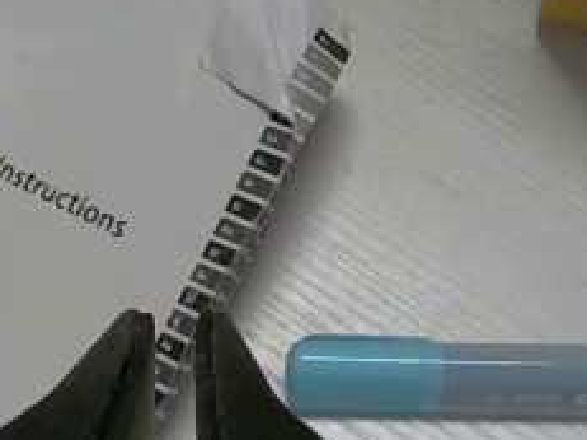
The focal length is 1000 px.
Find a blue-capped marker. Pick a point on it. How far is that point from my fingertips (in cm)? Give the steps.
Where the fingertips would meet: at (174, 337), depth: about 14.9 cm
Blue-capped marker: at (491, 377), depth: about 29.0 cm
Ahead = object depth - fingertip depth = 29.0 - 14.9 = 14.1 cm
Right of the fingertips: about 8.7 cm
Down from the fingertips: about 2.8 cm
Distance = sqrt(ahead^2 + right^2 + down^2) = sqrt(14.1^2 + 8.7^2 + 2.8^2) = 16.8 cm
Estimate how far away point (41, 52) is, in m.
0.338
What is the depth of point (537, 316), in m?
0.313
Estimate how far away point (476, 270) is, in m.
0.320
